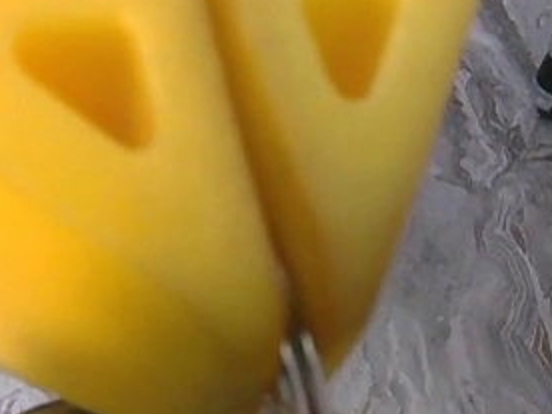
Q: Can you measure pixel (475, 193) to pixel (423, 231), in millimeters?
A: 34 millimetres.
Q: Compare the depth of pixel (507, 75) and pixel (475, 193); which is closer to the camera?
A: Pixel (475, 193).
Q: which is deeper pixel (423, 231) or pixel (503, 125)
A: Pixel (503, 125).
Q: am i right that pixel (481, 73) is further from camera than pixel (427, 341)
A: Yes.
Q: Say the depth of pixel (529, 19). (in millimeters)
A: 433 millimetres.
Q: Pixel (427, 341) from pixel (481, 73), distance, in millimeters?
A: 161 millimetres.
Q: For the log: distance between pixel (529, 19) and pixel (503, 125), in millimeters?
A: 87 millimetres.
